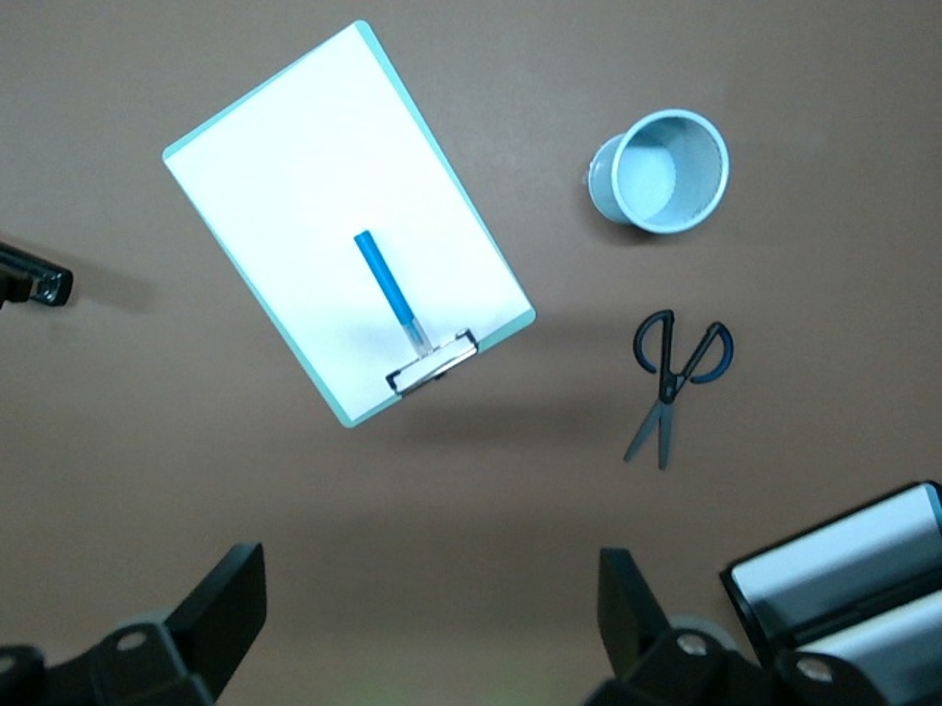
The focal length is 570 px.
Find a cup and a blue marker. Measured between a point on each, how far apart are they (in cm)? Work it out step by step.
Cup: at (658, 177), depth ≈ 51.4 cm
Blue marker: at (364, 241), depth ≈ 51.8 cm
Gap across the image ≈ 27.3 cm
Depth gap = 51.8 - 51.4 = 0.4 cm
Total distance = √(gap across the image² + depth gap²) = √(27.3² + 0.4²) = 27.3 cm
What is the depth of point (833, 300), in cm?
55.0
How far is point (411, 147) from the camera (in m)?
0.515
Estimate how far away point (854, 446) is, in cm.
58.3
